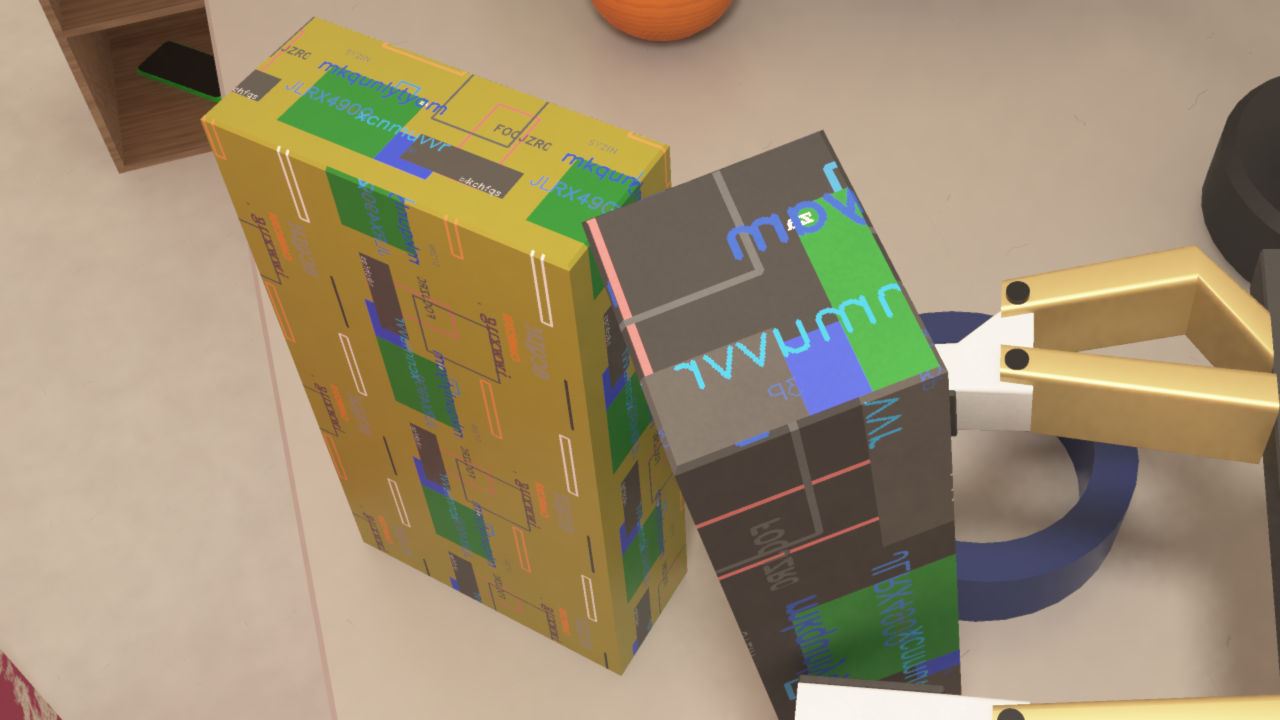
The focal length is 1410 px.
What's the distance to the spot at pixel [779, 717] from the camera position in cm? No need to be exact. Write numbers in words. twenty-seven centimetres
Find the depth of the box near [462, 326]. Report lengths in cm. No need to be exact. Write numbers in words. thirty-two centimetres
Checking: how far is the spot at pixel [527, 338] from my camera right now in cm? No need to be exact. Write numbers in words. thirty centimetres
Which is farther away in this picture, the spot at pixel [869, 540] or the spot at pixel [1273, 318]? the spot at pixel [1273, 318]
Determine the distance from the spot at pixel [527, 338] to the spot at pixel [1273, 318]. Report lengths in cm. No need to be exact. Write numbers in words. fifteen centimetres
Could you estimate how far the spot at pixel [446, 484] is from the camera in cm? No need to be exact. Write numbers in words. thirty-eight centimetres
